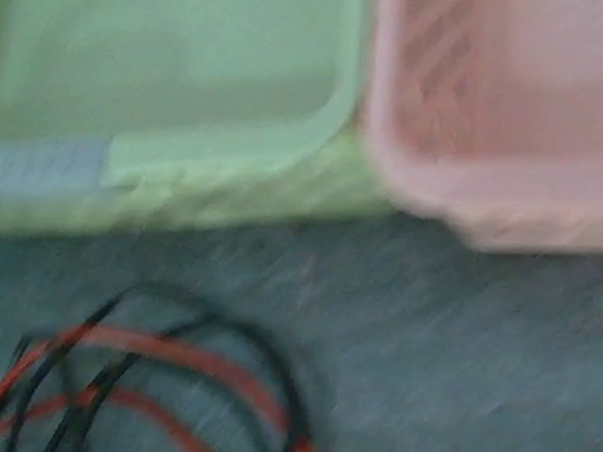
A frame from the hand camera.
Has the point at column 209, row 307 got more than 20 inches of space between it and the camera?
nope
Report the point-to-point distance between the point at column 287, row 46 and the point at column 209, row 307. Measure in inches. Number only.
4.0
Is the point at column 184, row 211 more distant from the camera than 6 inches?
yep
Could you estimate how far the point at column 287, row 46 is from the camera (inches)? Number only.
10.6
Let me know the depth of the point at column 2, row 202. Measure in inches. Number only.
7.7
What's the 3D distance the point at column 275, row 300 to the point at column 184, row 211 (inches)? Number only.
1.7
